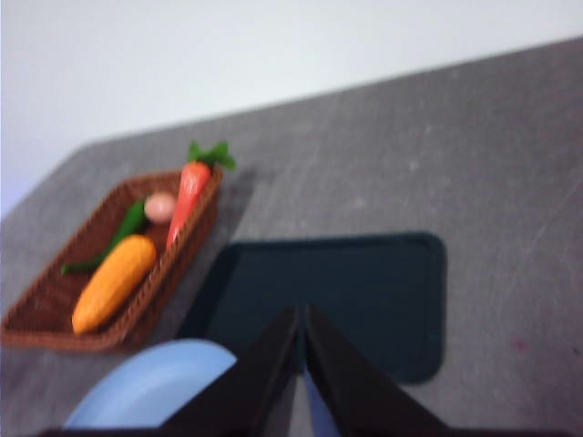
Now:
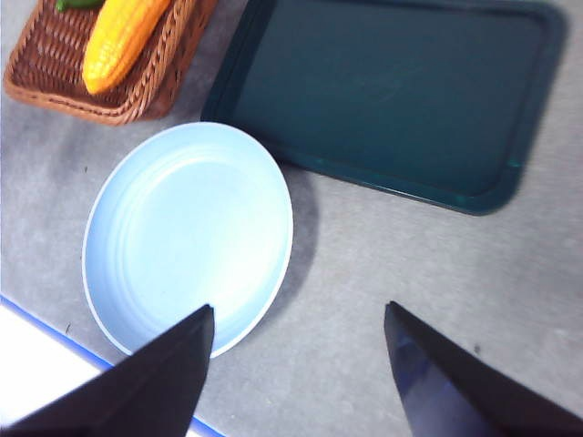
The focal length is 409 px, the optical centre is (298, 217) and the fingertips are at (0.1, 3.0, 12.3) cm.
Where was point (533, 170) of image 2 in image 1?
[450, 341]
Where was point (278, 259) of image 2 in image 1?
out of view
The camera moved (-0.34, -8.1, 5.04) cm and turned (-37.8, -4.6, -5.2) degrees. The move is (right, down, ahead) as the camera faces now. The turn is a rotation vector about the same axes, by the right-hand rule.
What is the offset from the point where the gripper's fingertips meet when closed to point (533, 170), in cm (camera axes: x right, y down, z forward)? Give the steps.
Match in image 1: (450, 341)
Lens distortion: small
With the camera's turn undone = (450, 341) rotated by (37.8, 4.6, 5.2) degrees = (492, 76)
Parallax in y = 76 - 170 = -94 px
Pixels from centre = 76 - 217 = -141 px
Depth = (focal length × move down - pixels from centre × move ahead) / parallax = (409 × (-8.1) - (-141) × 5.04) / (-94) = (-3312.9 - (-710.64)) / (-94) = -2602.26 / (-94) = 27.7 cm
Right of the camera ≈ 15.7 cm
Down from the camera ≈ -3.1 cm
Offset = (right, down, depth) - fingertips = (15.7, -3.1, 27.7) - (0.1, 3.0, 12.3) = (15.6, -6.1, 15.4) cm
Would the fingertips close on that exact spot? no
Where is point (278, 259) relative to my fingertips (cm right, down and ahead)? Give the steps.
Match in image 1: out of view, so can't triangulate
Estimated depth ≈ 31.5 cm
Right of the camera = (x - centre x) × depth / focal length = (278 - 298) × 31.5 / 409 = -1.5 cm
Down from the camera = (y - centre y) × depth / focal length = (259 - 217) × 31.5 / 409 = 3.2 cm
Offset = (right, down, depth) - fingertips = (-1.5, 3.2, 31.5) - (0.1, 3.0, 12.3) = (-1.6, 0.2, 19.2) cm
Would the fingertips close on that exact spot? no
